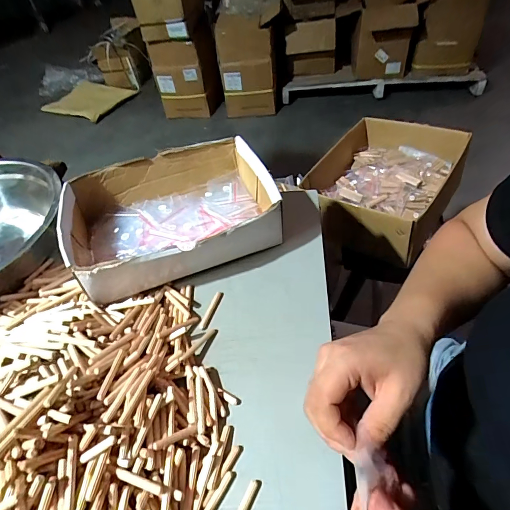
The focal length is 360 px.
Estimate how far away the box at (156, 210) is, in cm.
46.4
